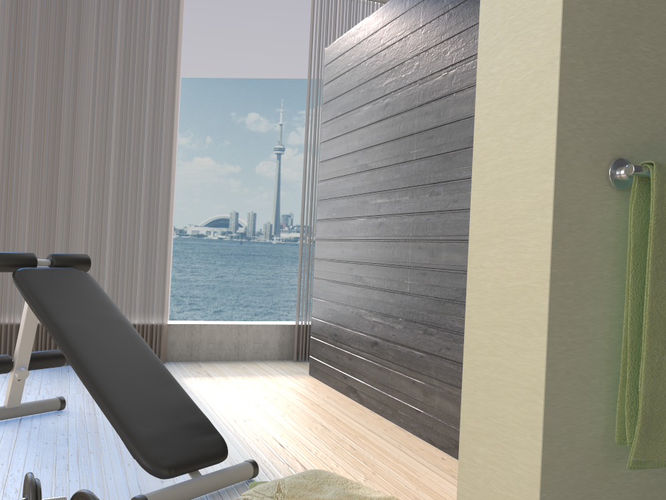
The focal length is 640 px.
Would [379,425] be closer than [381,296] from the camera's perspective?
Yes

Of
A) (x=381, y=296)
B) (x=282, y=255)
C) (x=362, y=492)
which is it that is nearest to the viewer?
(x=362, y=492)

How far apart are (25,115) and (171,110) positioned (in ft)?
2.98

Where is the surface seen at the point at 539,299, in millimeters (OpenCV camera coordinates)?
(293, 69, 919)

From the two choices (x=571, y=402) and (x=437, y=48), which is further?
(x=437, y=48)

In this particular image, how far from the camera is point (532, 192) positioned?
943 millimetres

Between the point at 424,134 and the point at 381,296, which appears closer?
the point at 424,134

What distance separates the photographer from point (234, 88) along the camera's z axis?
34.4 meters

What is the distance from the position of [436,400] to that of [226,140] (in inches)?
1295

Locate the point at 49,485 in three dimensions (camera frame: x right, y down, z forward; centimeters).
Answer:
(-94, 78, 211)

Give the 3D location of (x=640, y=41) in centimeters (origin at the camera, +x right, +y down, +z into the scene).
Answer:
(45, -31, 96)

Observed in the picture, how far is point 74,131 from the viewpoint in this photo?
4.07 metres

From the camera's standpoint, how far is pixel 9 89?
155 inches

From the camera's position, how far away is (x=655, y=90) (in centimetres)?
97

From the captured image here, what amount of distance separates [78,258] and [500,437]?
7.56ft

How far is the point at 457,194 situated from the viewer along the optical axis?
8.87ft

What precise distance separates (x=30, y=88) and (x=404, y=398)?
297cm

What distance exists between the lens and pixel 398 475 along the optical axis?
240cm

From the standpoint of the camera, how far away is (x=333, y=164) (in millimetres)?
3985

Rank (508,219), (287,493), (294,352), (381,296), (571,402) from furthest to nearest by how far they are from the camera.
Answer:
(294,352), (381,296), (287,493), (508,219), (571,402)

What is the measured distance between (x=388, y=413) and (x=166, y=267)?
6.29 ft

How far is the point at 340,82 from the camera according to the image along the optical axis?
395cm

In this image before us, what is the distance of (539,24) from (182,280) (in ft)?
114
